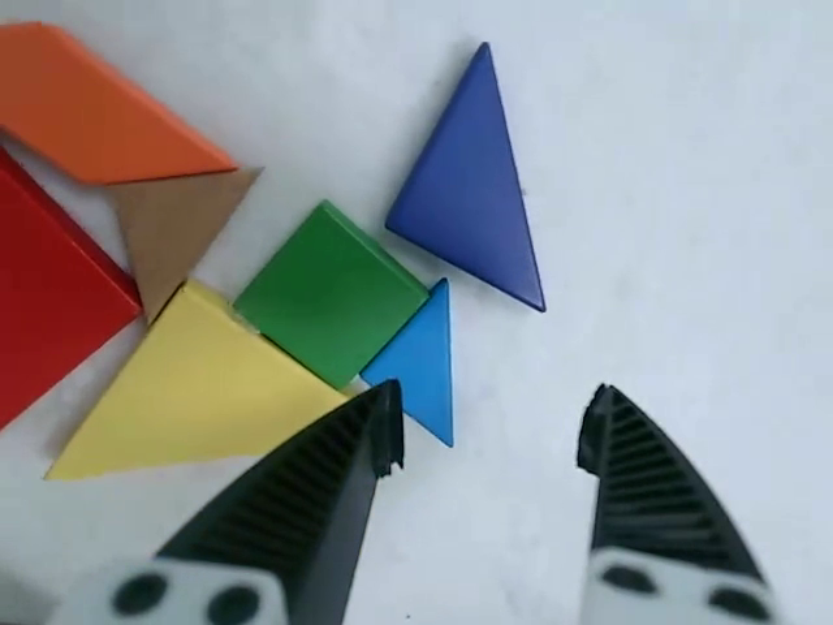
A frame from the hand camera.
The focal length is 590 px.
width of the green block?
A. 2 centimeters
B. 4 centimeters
B
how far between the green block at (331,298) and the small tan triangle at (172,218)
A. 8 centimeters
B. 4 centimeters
B
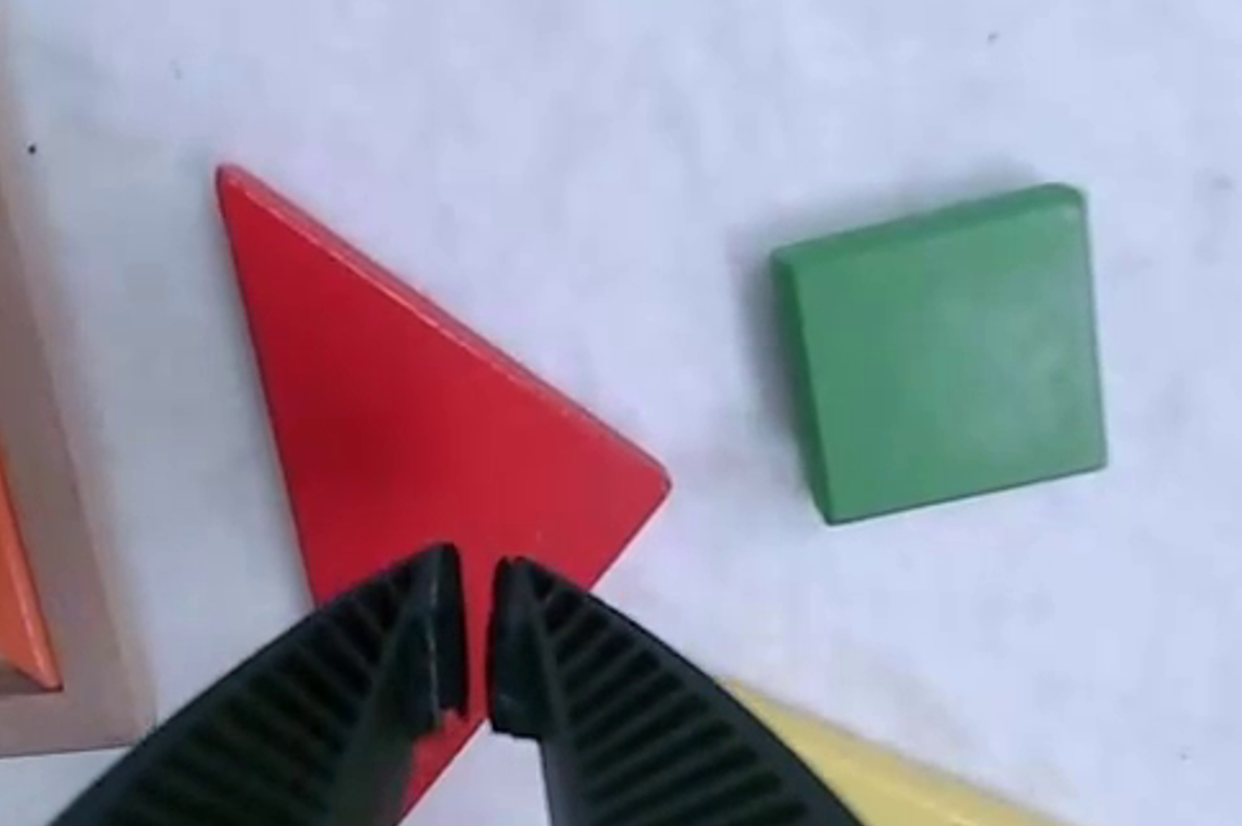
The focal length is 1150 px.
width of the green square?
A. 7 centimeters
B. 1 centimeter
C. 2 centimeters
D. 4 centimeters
D
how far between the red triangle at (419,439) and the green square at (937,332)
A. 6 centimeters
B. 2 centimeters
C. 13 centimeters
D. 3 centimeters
A
